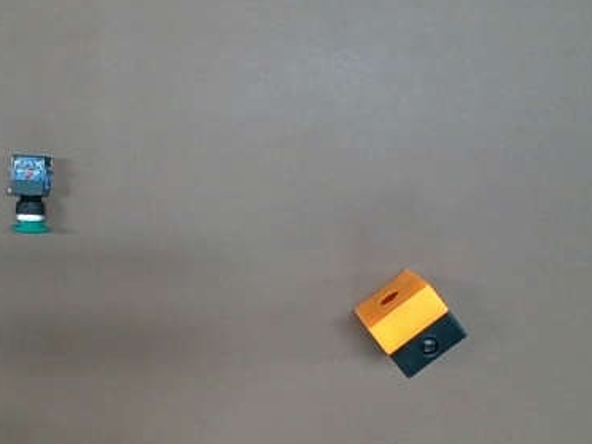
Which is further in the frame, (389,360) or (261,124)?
(389,360)

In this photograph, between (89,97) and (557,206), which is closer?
(89,97)

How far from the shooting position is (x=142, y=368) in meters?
0.654

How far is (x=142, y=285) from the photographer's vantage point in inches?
25.29

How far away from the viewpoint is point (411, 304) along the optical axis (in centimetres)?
59.7

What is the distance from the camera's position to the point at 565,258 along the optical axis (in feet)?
2.246

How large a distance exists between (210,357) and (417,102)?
0.344 m

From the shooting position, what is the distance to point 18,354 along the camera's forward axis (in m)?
0.637

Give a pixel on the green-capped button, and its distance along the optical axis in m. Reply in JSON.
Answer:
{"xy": [32, 193], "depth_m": 0.591}

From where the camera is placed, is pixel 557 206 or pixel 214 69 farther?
pixel 557 206

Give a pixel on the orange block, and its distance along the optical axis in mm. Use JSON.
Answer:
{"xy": [409, 320], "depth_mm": 598}

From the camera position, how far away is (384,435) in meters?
0.691

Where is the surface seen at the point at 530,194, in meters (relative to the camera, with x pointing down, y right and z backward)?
(-0.027, 0.242, -0.672)

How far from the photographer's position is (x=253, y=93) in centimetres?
62.9

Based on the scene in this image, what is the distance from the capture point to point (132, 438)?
2.173 ft

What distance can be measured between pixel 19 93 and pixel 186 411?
15.07 inches

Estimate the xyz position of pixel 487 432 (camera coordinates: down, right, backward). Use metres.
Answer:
(0.234, 0.211, -0.702)

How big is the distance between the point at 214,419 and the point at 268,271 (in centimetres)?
17.7

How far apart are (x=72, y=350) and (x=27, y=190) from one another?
18.2 centimetres
